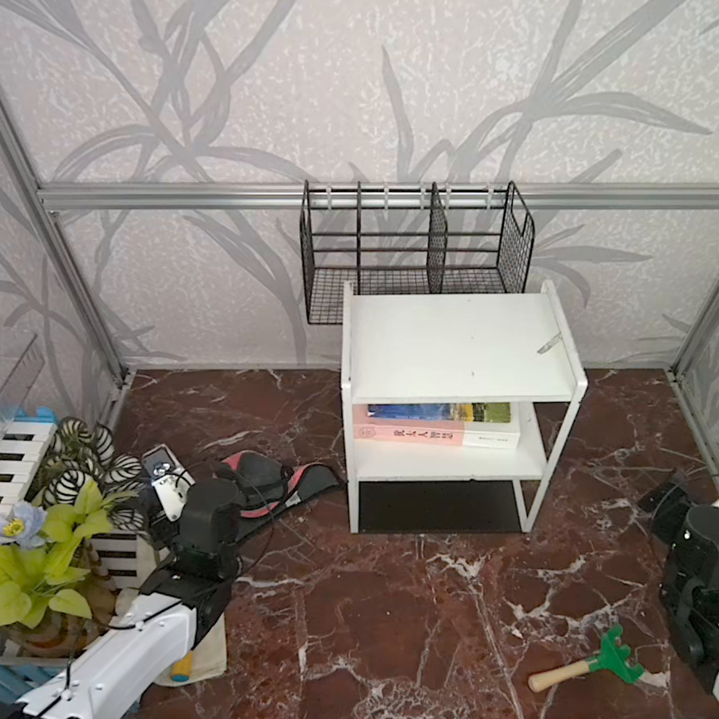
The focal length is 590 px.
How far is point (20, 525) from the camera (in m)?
0.666
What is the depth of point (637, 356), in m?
1.268
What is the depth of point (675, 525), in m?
0.724
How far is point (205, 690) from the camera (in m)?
0.836
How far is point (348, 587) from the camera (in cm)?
93.6
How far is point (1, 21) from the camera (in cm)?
78.8
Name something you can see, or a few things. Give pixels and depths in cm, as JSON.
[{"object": "green artificial plant", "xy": [26, 554], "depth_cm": 72.5}, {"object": "black wire basket", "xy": [368, 234], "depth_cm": 104.4}, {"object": "striped leaf plant", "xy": [78, 455], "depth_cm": 78.2}, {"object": "green toy rake", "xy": [614, 658], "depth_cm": 86.1}]
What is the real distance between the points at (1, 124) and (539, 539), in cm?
103.6
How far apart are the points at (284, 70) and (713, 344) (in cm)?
93.6
